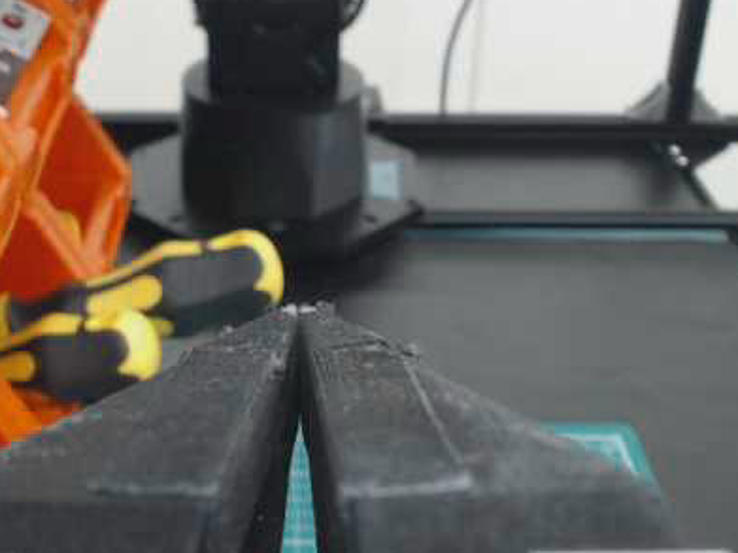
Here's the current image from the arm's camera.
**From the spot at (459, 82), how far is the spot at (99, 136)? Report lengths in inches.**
63.0 in or so.

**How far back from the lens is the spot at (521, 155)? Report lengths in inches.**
Close to 37.4 in.

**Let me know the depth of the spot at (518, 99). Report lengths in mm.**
The depth is 2110 mm.

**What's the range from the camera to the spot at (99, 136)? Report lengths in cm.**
It's about 50.9 cm away.

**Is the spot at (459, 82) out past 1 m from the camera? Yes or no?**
yes

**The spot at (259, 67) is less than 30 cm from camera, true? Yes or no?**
no

